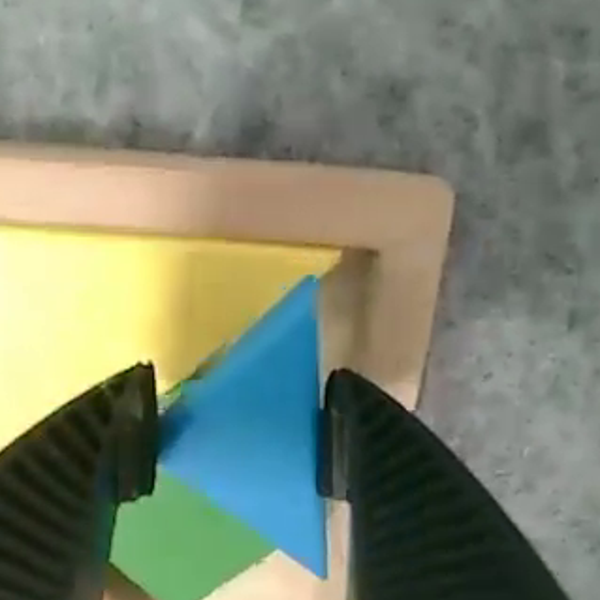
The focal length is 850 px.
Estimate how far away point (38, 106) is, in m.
0.129
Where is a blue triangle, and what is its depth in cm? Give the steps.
Pixel: (239, 427)
Edge pixels: (165, 433), (317, 427)
Apparent span = √((317 − 165)² + (433 − 427)²) = 152 px
Actual span ≈ 2.1 cm
Distance = focal length × actual span / apparent span = 850 × 2.1 / 152 = 11.7 cm
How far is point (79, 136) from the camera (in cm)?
13.0
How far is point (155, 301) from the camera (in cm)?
12.9
